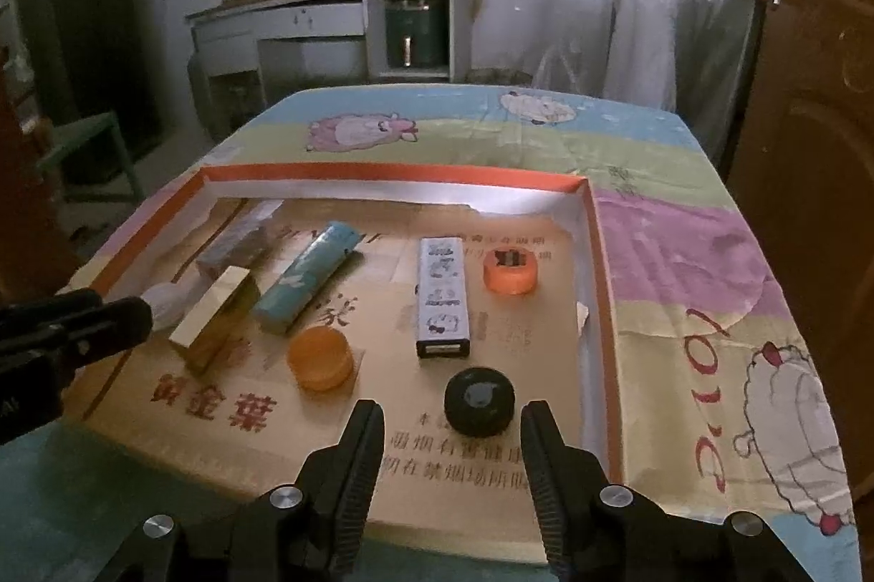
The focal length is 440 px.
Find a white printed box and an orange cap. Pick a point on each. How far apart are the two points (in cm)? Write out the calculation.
White printed box: pixel (442, 295), depth ≈ 22.1 cm
Orange cap: pixel (511, 271), depth ≈ 23.3 cm
Gap across the image ≈ 3.8 cm
Depth gap = 23.3 - 22.1 = 1.2 cm
Straight-line distance = sqrt(gap across the image^2 + depth gap^2) = sqrt(3.8^2 + 1.2^2) = 4.0 cm
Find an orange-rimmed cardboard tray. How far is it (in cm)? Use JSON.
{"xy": [599, 308], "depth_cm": 20.6}
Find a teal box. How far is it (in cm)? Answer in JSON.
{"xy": [302, 279], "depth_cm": 23.3}
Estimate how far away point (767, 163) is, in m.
0.720
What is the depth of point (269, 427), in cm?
18.2
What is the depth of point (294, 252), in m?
0.273
